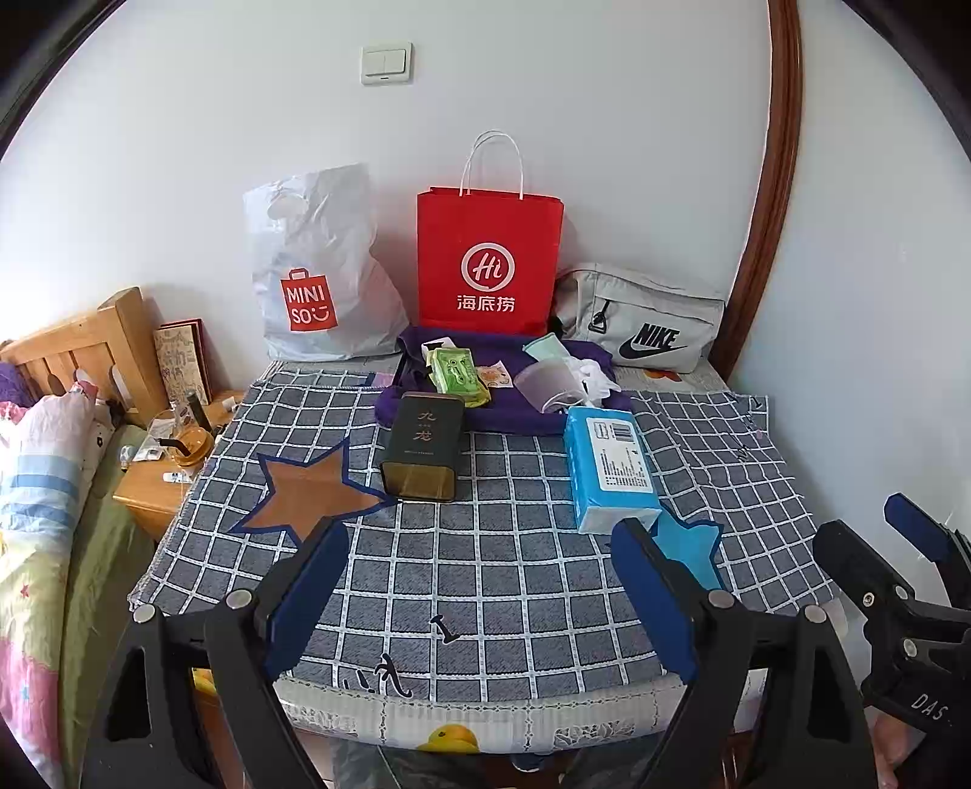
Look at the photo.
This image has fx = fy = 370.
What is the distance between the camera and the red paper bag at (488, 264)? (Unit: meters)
0.559 m

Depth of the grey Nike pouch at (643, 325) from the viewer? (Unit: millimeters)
609 mm

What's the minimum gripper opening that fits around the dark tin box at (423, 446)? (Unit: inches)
3.1 in

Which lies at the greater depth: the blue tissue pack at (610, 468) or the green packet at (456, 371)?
the green packet

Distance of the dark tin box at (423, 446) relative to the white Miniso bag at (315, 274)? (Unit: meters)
0.303 m

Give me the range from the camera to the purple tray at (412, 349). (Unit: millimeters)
590 mm

